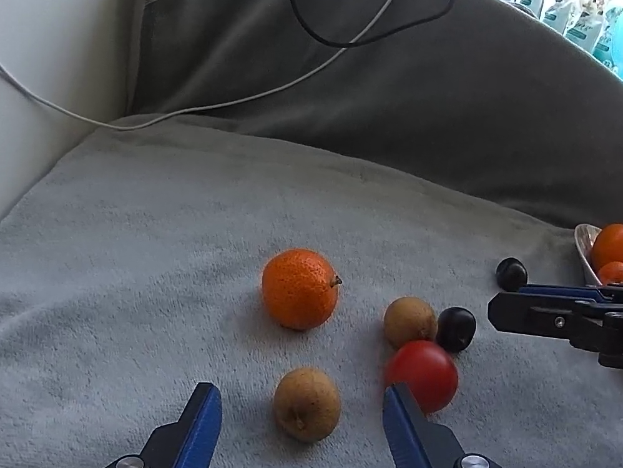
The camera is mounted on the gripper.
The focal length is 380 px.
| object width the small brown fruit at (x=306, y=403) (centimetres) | 2.6 |
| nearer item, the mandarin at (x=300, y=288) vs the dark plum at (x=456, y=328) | mandarin |
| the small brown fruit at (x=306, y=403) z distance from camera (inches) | 5.2 |
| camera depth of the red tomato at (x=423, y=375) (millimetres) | 152 |
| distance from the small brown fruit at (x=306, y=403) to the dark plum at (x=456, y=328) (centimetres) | 9.8 |
